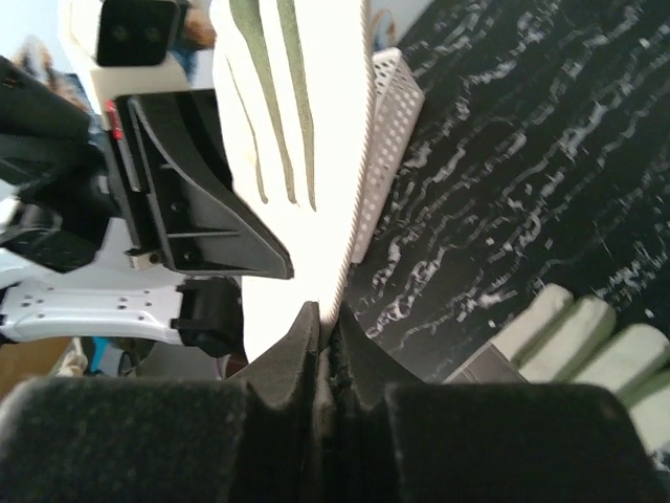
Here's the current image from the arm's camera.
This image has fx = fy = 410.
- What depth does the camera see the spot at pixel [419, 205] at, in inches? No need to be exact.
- Roughly 21 in from the viewpoint.
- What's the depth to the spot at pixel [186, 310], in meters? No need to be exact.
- It's roughly 0.49 m from the lens.
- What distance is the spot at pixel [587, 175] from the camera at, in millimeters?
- Looks like 399 mm.
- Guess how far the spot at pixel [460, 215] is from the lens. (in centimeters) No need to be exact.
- 48 cm or so.
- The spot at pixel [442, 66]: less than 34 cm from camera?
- no
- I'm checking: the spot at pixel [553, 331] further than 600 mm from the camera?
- no
